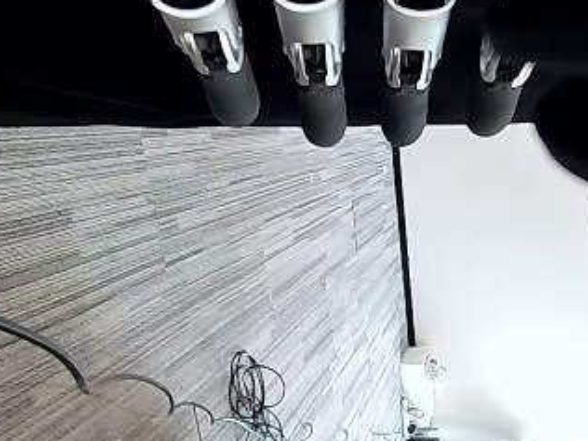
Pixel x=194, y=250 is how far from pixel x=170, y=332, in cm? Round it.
17
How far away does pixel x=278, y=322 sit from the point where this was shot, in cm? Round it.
149
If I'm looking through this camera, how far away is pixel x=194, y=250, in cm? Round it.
119
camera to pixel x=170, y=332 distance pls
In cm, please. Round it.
111
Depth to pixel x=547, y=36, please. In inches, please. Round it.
3
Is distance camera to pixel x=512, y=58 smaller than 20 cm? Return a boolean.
true
